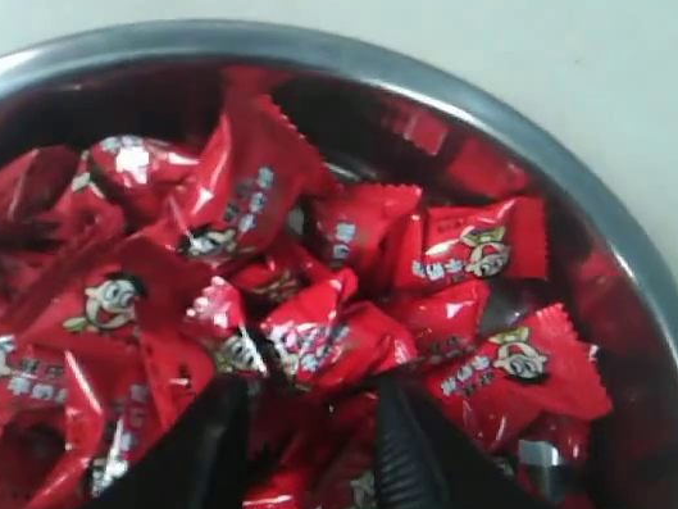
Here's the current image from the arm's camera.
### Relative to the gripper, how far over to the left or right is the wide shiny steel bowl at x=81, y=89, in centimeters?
left: 4.7 centimeters

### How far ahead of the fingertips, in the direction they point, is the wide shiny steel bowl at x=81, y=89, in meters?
0.031 meters

